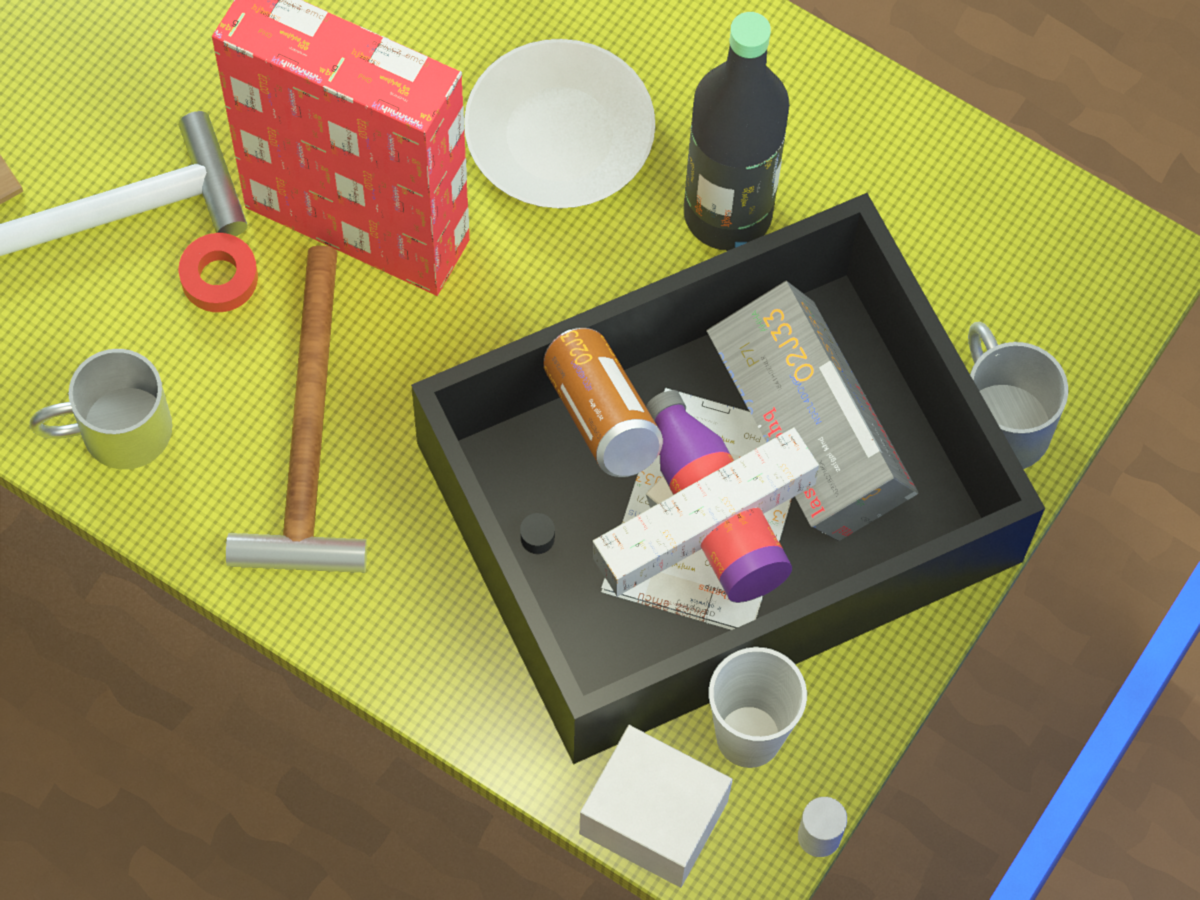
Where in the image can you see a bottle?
(739, 537)

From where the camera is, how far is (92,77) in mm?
2628

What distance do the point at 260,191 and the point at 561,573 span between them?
1.334ft

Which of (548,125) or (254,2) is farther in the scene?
(548,125)

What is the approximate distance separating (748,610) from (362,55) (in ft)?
1.749

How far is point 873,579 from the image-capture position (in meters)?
2.339

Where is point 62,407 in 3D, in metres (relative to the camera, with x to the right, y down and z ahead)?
(-0.426, -0.034, 2.438)

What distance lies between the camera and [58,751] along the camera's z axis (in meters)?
3.375

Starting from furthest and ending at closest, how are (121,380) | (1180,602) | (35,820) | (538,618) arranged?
(35,820)
(121,380)
(538,618)
(1180,602)

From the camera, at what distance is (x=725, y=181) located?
96.93 inches

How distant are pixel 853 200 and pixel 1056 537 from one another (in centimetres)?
111.8

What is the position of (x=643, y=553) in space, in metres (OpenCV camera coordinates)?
(0.033, 0.079, 2.346)

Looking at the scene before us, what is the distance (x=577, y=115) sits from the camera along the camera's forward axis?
2618mm

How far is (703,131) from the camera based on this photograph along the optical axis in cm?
241.3

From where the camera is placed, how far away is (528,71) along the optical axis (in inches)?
103.27

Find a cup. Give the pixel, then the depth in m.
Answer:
[755,704], 2.413 m

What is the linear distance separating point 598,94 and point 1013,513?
21.37 inches

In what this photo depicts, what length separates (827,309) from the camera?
8.378 feet

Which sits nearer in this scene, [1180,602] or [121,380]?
[1180,602]
